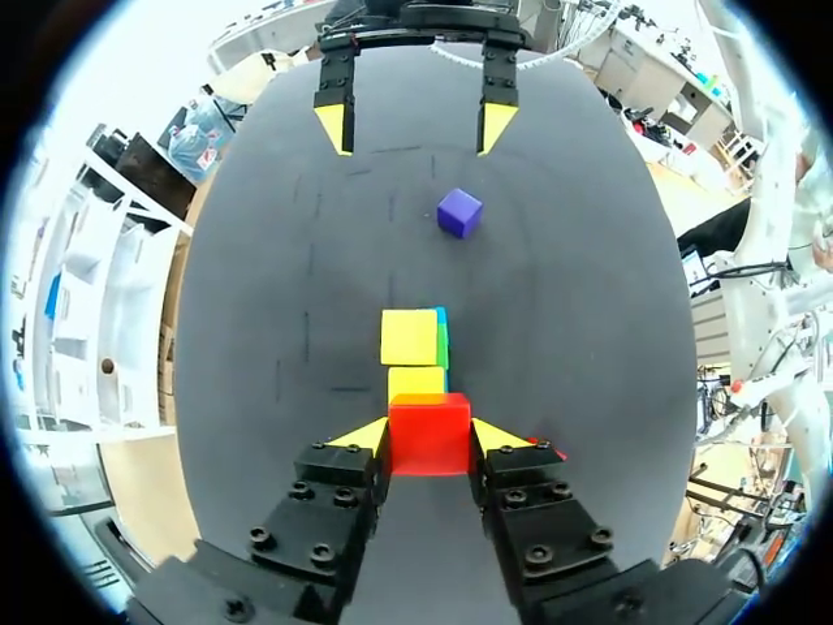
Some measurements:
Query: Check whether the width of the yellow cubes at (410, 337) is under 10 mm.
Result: no
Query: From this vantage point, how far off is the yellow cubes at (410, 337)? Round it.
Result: It's roughly 15 cm from the lens.
